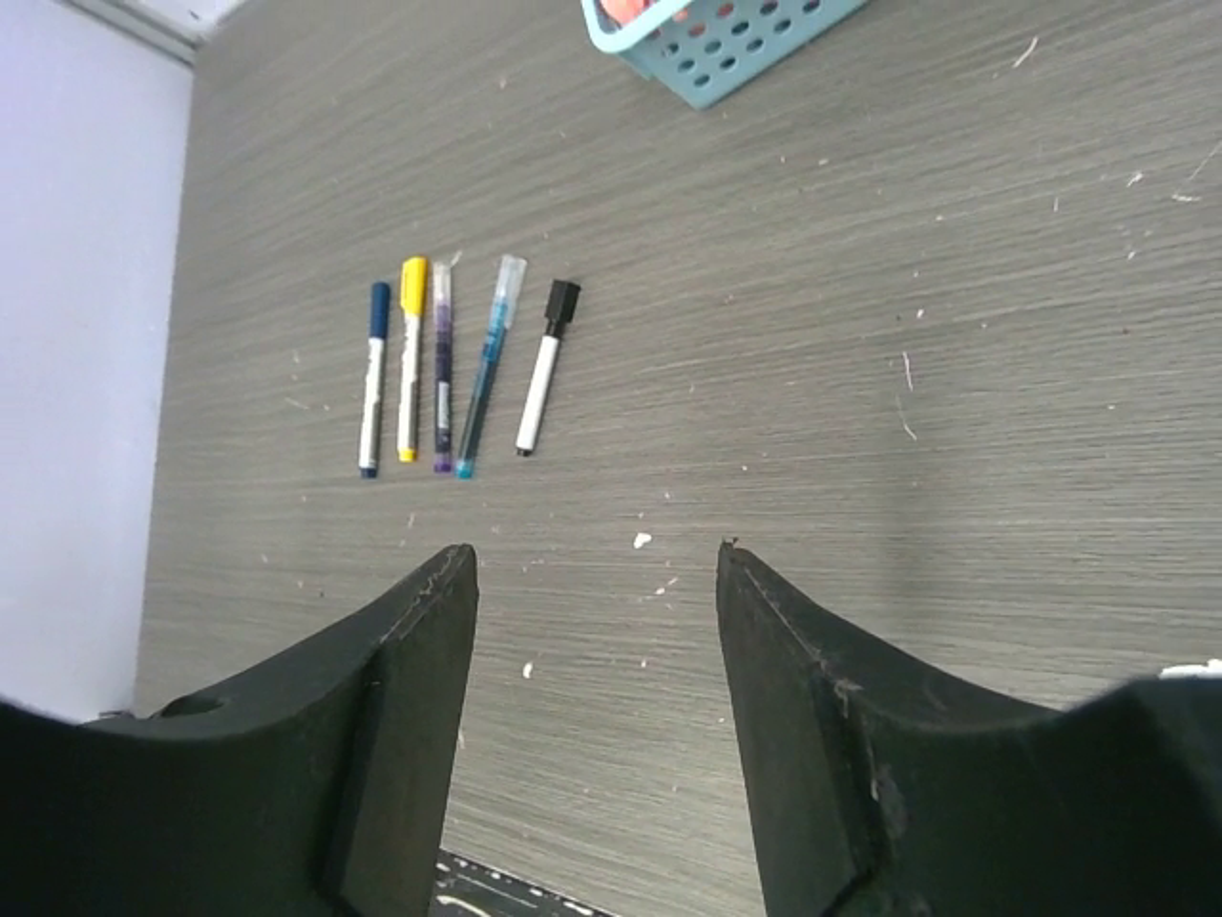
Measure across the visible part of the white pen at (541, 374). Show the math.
Physical span ≈ 10.2 cm
Edge pixels: (519, 453), (568, 282)
Span in the image = √((568 - 519)² + (453 - 282)²) = 178 px
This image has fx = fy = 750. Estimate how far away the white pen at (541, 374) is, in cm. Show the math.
Depth = focal length · physical span / span in the image = 750 · 10.2 / 178 = 43.0 cm
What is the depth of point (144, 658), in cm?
71.6
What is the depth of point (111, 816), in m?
0.05
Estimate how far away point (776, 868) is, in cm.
9.8
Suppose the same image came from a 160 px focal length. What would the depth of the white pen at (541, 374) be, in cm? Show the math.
Depth = focal length · physical span / span in the image = 160 · 10.2 / 178 = 9.2 cm
